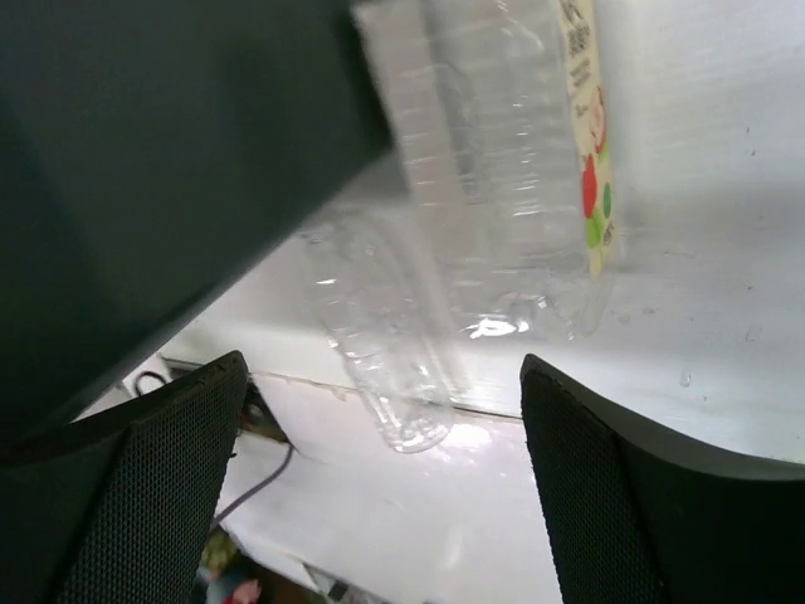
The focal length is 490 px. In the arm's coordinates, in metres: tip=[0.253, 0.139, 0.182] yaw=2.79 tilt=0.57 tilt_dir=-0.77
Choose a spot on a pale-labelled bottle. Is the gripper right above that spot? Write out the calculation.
Pale-labelled bottle: pixel (503, 165)
Spot straight below the gripper: (513, 218)
Error right in the picture ≈ -0.008 m
Error up in the picture ≈ 0.024 m
Picture right, in the arm's axes = (cos(yaw), sin(yaw)) = (cos(2.79), sin(2.79)) = (-0.939, 0.344)
Picture up, in the arm's axes = (-sin(yaw), cos(yaw)) = (-0.344, -0.939)
Move = error right × picture right + error up × picture up = -0.008 × (-0.939, 0.344) + 0.024 × (-0.344, -0.939) = (-0.001, -0.025) m
Goal = tip + move = (0.253, 0.139) + (-0.001, -0.025) = (0.252, 0.114) m
Distance to move = √((-0.001)² + (-0.025)²) = 0.025 m
Lined up (within 0.02 m)? 0.025 ≥ 0.02, so no
